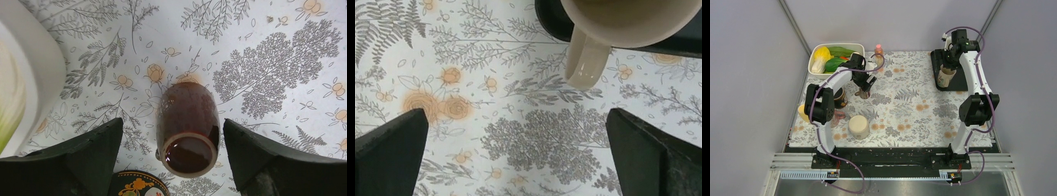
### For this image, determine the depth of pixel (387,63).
Around 35.6 cm

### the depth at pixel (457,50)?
Around 35.0 cm

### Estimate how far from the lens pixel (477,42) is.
Around 34.7 cm

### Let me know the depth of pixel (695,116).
Around 38.0 cm

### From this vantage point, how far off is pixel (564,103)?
Around 37.5 cm

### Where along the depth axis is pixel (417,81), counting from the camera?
Around 36.5 cm

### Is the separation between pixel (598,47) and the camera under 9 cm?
No

